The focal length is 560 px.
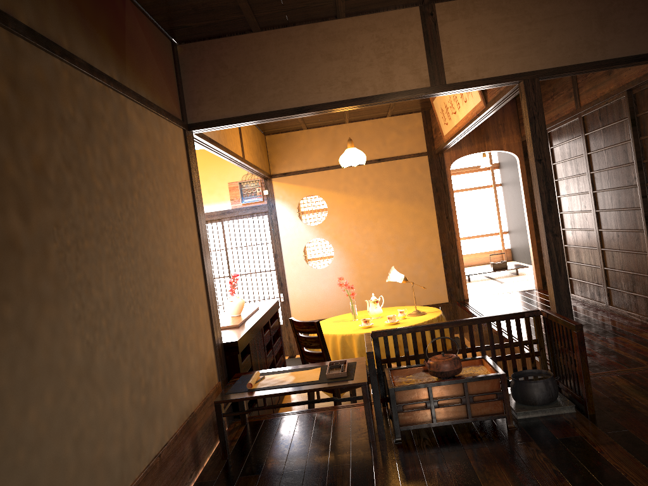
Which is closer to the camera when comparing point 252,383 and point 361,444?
point 361,444

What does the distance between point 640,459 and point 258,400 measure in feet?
8.88

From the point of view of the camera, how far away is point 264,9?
345cm

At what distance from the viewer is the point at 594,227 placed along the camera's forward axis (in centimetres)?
565

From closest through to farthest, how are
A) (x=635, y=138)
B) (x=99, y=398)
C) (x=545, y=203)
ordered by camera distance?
(x=99, y=398) < (x=545, y=203) < (x=635, y=138)

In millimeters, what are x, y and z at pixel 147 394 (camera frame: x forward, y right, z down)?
(2522, -795, 754)

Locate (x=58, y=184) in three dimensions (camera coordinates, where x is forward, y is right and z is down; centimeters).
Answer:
(201, -95, -15)

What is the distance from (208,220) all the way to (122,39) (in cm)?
505

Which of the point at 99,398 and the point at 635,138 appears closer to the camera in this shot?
the point at 99,398

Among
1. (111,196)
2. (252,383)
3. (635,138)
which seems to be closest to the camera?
(111,196)

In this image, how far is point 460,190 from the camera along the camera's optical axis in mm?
11737

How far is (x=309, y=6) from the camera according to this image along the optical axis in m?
3.51

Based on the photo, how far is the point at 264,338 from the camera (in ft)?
16.5

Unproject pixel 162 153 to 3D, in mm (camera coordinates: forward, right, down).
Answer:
(3230, -927, -422)

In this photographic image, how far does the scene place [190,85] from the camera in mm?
3805

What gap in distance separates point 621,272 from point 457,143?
116 inches

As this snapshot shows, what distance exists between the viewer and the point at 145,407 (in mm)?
2487

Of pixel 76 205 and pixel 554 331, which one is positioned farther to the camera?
pixel 554 331

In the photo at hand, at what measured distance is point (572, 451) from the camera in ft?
8.76

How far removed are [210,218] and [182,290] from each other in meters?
4.58

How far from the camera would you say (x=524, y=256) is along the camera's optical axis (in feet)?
35.4

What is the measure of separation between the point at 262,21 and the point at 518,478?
9.79 feet

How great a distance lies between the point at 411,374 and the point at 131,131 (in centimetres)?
214
